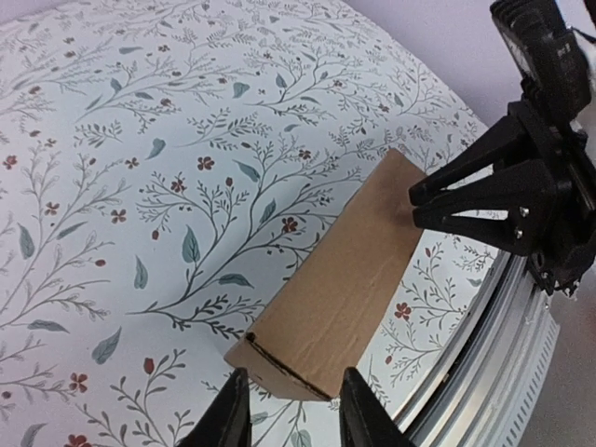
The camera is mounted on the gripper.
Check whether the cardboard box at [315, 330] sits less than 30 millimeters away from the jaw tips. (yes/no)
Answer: no
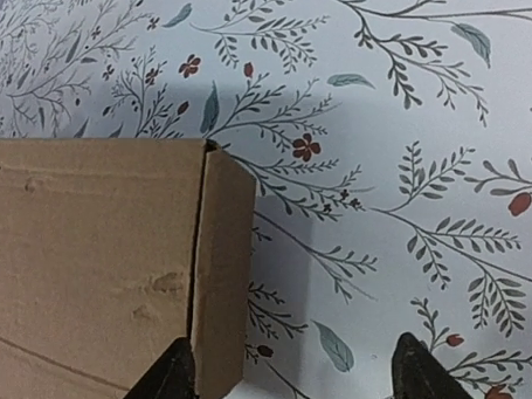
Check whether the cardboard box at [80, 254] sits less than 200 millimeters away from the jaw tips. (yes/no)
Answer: yes
